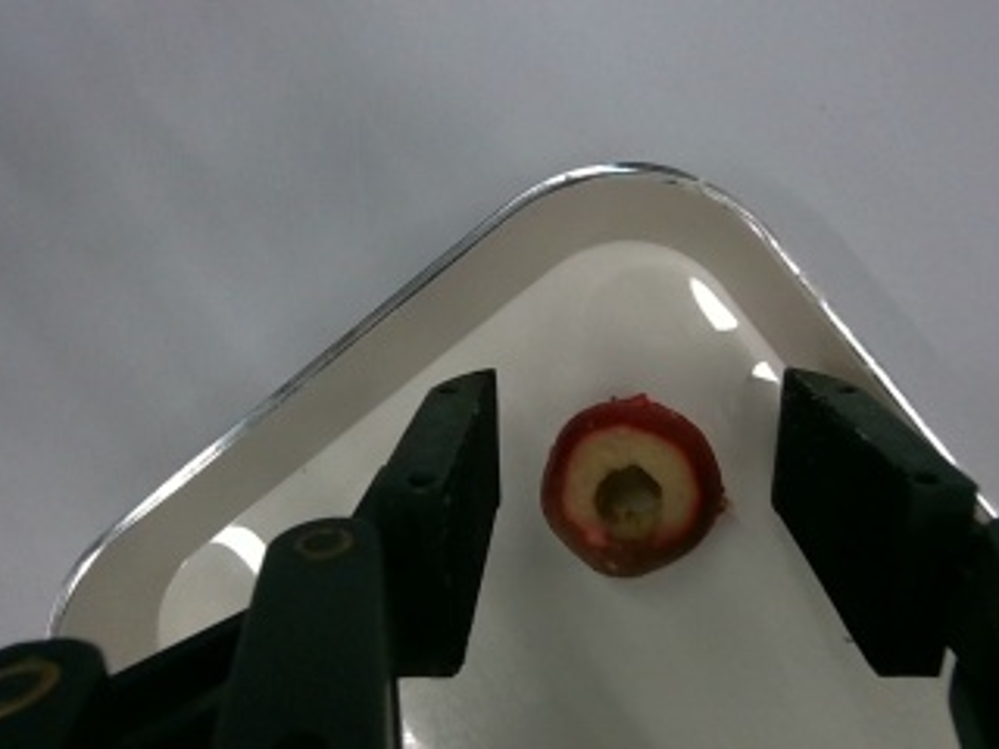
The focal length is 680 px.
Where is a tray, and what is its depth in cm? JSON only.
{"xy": [622, 288], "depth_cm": 12.5}
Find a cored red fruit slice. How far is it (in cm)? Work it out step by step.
Location: (632, 482)
Edge pixels: (568, 423), (692, 547)
Size in pixels = sqrt((692 - 568)**2 + (547 - 423)**2) = 175 px
Actual size ~ 2.7 cm
Depth = focal length * actual size / size in pixels = 680 * 2.7 / 175 = 10.5 cm
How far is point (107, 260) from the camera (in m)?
0.142
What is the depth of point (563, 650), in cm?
12.4
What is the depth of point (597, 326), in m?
0.126
